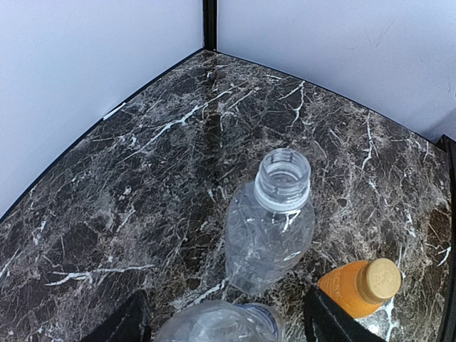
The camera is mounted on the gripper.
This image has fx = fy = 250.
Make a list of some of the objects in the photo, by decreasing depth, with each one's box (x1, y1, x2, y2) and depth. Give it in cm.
orange bottle: [318, 258, 401, 318]; 17.5 cm
clear plastic bottle: [225, 148, 315, 295]; 13.5 cm

